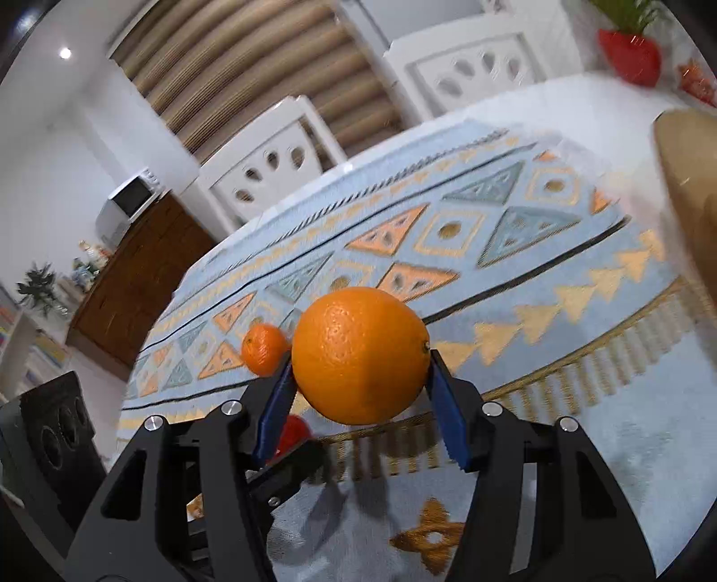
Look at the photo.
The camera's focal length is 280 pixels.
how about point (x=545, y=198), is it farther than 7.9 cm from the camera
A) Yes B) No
A
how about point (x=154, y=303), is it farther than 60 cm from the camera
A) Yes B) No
A
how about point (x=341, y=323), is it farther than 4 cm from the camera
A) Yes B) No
A
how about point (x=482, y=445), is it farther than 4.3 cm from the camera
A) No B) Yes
B
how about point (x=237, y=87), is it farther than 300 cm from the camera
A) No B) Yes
A
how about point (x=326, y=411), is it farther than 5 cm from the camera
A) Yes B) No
A
